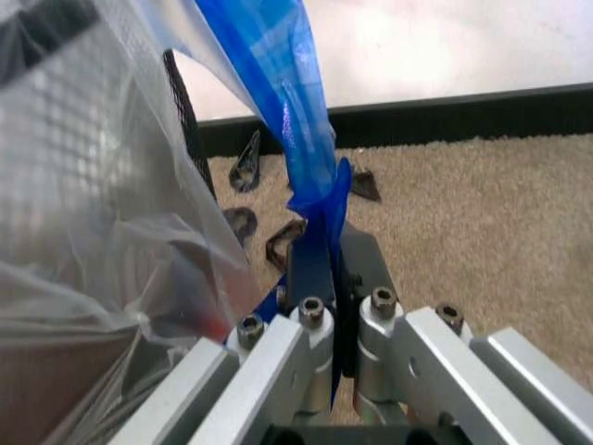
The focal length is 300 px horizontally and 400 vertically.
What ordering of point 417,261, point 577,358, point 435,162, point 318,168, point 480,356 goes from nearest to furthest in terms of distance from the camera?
1. point 480,356
2. point 318,168
3. point 577,358
4. point 417,261
5. point 435,162

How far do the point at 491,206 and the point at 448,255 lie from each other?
77 mm

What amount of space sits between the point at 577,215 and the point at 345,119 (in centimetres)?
27.2

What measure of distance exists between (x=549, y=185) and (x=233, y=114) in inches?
16.25

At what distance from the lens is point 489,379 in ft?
0.202

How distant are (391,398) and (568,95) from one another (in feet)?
1.390

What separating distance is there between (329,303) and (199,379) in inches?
1.57

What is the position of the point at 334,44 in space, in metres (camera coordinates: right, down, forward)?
(0.052, -0.167, 0.371)

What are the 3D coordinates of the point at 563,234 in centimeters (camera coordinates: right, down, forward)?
(27.9, 0.7, 30.6)

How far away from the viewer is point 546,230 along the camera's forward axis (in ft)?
1.027

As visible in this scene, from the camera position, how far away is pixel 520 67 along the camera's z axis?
34.8 centimetres

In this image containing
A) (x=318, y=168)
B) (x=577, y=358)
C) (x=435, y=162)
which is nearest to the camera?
(x=318, y=168)

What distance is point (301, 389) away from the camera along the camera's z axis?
0.255ft

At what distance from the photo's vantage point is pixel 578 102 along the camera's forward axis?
35.3 centimetres

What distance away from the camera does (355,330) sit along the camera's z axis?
0.095m

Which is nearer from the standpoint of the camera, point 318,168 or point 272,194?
point 318,168

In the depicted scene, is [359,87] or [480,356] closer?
[480,356]

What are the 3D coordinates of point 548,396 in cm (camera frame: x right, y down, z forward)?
(5.2, 2.6, 6.0)

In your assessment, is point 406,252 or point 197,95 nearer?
point 406,252

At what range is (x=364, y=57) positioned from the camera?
0.373 meters

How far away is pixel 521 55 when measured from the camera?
34.0cm

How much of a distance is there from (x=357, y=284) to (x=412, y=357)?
1.08 inches

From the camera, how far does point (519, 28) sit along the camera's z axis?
0.326 m
